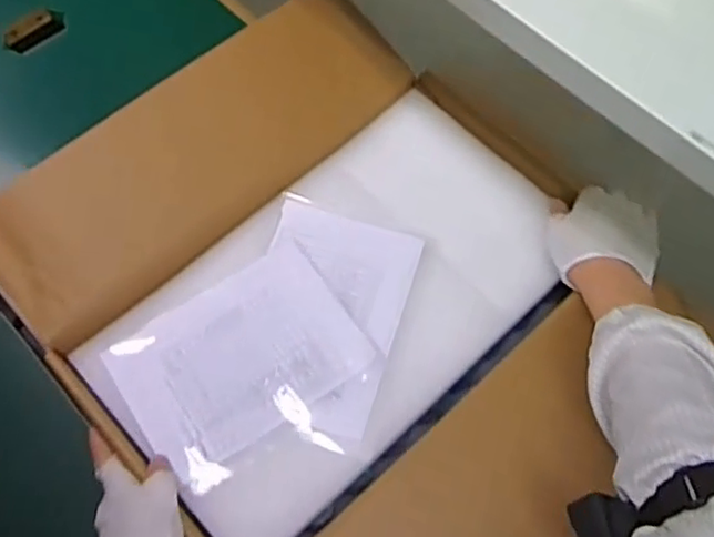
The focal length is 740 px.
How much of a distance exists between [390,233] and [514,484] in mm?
265

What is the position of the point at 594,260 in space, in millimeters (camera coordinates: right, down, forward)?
(210, -7, 651)

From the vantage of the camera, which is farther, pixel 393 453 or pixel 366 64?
pixel 366 64

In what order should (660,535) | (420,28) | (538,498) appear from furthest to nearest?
1. (420,28)
2. (538,498)
3. (660,535)

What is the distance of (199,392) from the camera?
67.0 centimetres

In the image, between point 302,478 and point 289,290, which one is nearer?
point 302,478

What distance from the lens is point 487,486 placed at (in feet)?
2.077

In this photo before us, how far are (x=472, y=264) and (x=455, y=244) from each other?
0.027 meters

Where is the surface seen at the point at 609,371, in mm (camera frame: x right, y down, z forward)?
(195, 79, 569)

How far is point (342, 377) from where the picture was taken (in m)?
0.676

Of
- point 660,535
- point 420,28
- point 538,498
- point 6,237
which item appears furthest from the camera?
point 420,28

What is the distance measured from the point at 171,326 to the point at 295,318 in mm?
119

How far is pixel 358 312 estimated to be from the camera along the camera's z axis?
0.701 m

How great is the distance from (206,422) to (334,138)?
0.331 meters

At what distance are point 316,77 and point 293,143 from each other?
7.8cm

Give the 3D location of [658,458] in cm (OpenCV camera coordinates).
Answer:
(19.9, 12.5, 48.6)

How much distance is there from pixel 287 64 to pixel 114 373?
1.175 feet

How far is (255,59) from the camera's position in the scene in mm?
757

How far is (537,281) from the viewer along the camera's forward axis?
2.334 ft

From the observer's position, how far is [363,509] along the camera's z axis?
664 millimetres

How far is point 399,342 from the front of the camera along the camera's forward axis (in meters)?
0.691

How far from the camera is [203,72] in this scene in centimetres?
73.5

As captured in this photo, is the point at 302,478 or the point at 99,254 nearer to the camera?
the point at 302,478
